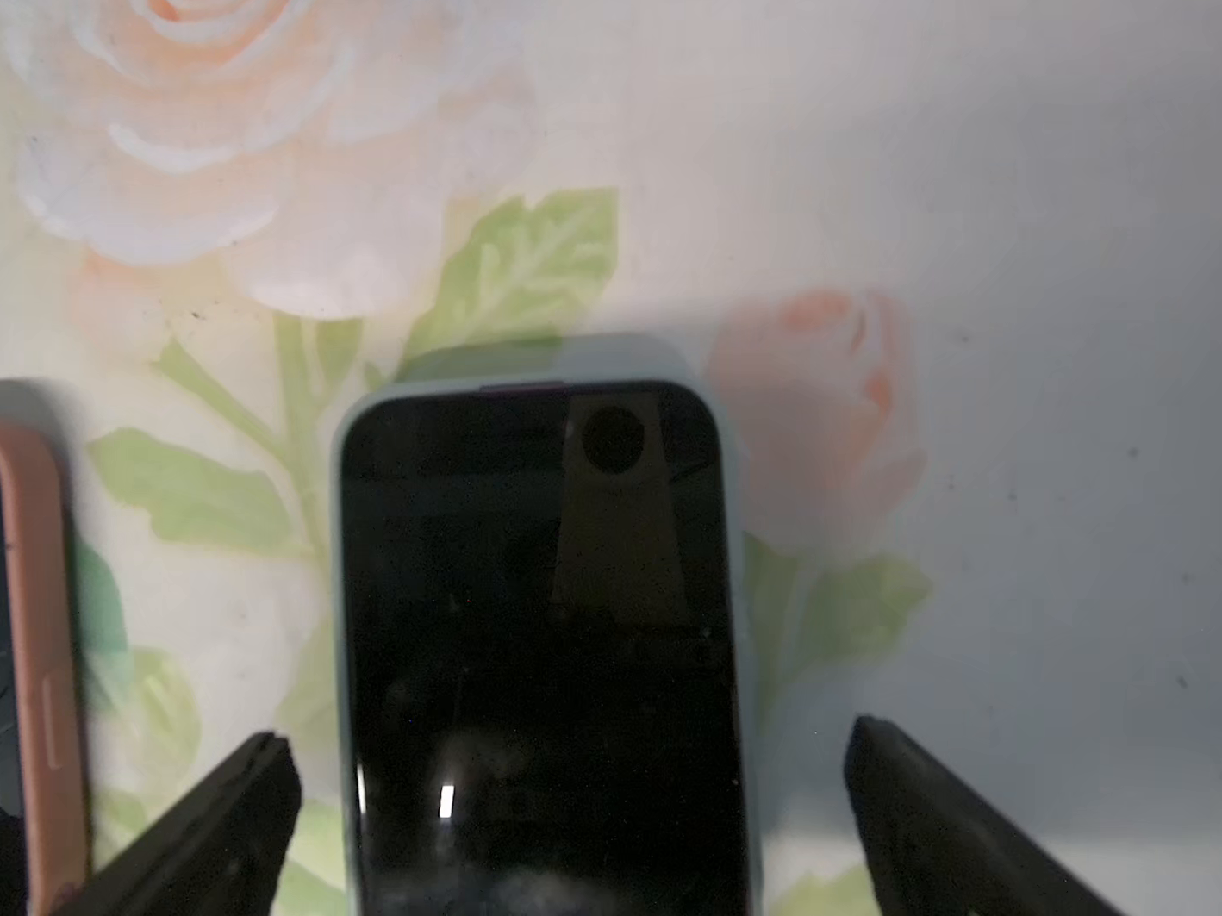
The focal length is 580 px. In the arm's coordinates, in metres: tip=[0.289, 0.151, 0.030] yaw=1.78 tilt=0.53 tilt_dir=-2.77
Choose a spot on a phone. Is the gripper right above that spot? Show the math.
Phone: pixel (545, 684)
Spot straight below the gripper: (563, 731)
Error right in the picture ≈ -0.003 m
Error up in the picture ≈ 0.008 m
Picture right, in the arm's axes = (cos(yaw), sin(yaw)) = (cos(1.78), sin(1.78)) = (-0.208, 0.978)
Picture up, in the arm's axes = (-sin(yaw), cos(yaw)) = (-0.978, -0.208)
Move = error right × picture right + error up × picture up = -0.003 × (-0.208, 0.978) + 0.008 × (-0.978, -0.208) = (-0.007, -0.005) m
Goal = tip + move = (0.289, 0.151) + (-0.007, -0.005) = (0.282, 0.146) m
Length of the move = √((-0.007)² + (-0.005)²) = 0.009 m
Lined up (within 0.02 m)? 0.009 < 0.02, so yes
